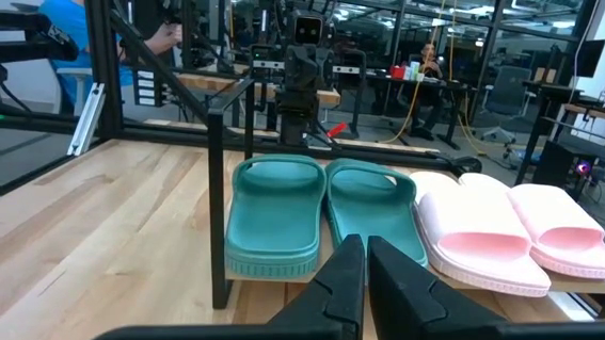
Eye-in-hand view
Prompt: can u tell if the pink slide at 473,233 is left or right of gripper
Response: right

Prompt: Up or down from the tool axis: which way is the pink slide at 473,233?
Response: down

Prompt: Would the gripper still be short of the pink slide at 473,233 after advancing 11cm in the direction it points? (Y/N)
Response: Y

